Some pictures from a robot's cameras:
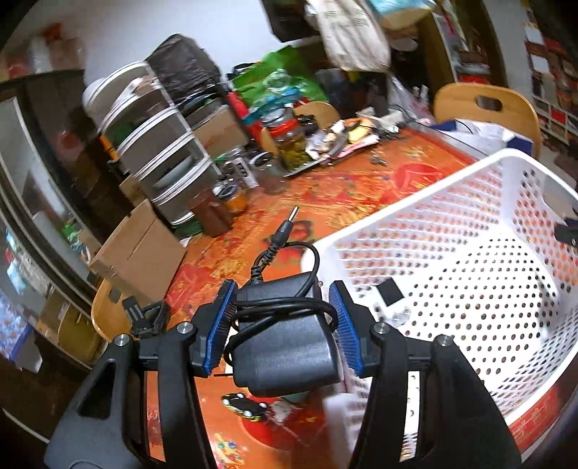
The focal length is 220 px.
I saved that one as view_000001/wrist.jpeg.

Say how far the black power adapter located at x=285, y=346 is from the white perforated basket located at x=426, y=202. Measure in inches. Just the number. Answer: 8.0
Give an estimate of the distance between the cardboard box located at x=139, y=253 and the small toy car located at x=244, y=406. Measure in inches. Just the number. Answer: 17.5
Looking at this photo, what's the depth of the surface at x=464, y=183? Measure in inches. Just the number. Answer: 7.4
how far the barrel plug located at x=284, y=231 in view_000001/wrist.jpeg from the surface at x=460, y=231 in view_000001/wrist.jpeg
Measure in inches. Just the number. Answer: 9.4
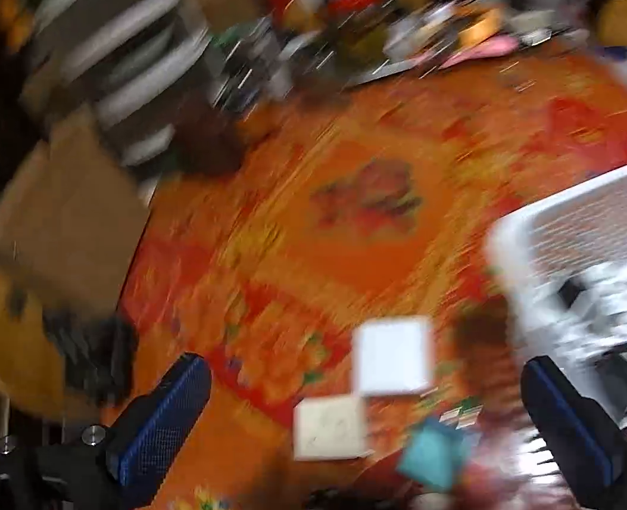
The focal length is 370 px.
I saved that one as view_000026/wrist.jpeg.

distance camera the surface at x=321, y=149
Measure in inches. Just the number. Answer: 19.2
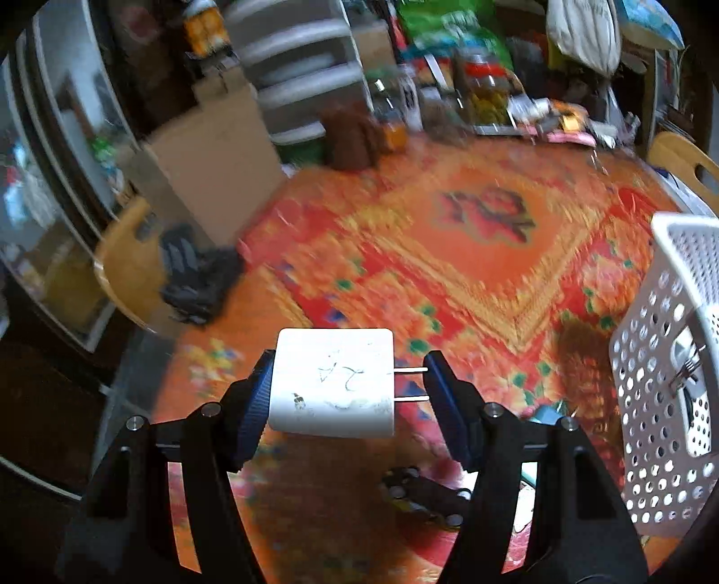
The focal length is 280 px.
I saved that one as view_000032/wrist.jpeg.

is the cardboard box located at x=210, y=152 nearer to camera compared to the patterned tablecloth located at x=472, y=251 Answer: no
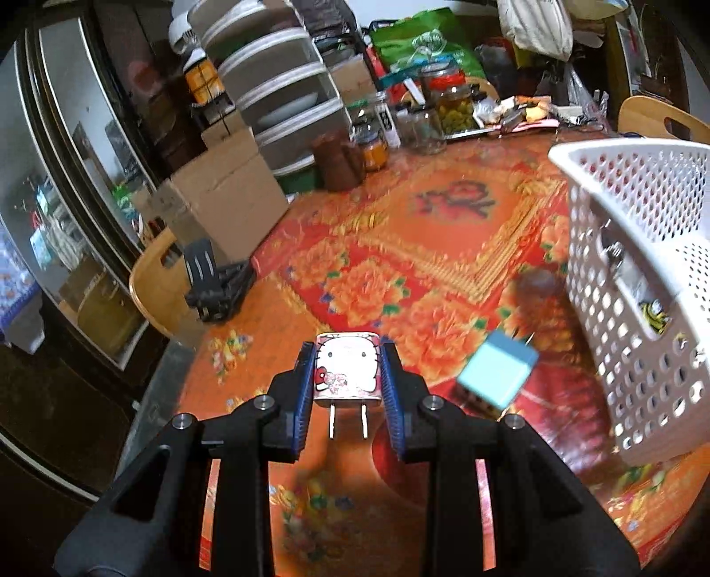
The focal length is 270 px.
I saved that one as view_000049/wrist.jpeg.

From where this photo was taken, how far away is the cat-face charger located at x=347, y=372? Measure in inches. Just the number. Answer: 4.1
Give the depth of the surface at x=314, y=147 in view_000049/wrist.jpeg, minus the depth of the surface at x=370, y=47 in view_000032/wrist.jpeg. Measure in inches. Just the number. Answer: -6.3
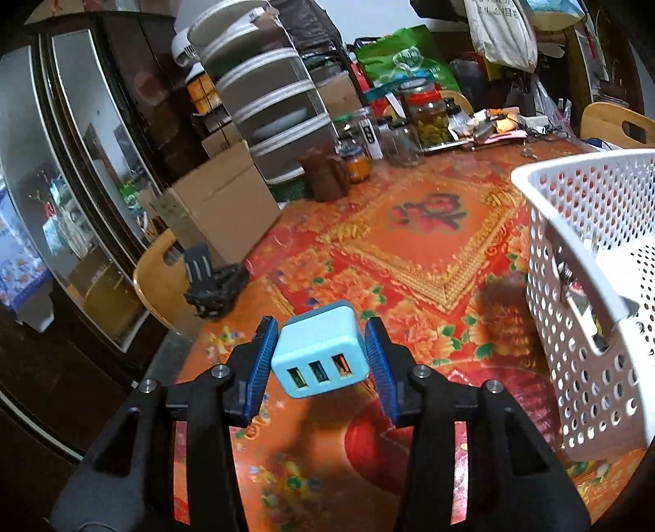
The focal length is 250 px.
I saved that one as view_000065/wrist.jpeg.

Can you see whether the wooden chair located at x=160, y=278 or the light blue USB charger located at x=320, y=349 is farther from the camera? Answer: wooden chair
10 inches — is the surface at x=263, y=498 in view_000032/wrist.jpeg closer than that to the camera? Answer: yes
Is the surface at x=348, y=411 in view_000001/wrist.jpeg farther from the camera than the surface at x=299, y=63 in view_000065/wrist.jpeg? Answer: no
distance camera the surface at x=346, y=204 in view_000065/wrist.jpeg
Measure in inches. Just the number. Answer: 19.9
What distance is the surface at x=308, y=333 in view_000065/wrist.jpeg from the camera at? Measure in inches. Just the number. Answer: 4.3
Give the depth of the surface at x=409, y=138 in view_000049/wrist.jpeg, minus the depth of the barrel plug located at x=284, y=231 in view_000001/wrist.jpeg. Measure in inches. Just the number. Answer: 15.1
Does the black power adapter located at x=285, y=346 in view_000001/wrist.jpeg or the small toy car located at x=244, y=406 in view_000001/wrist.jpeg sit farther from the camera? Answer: small toy car
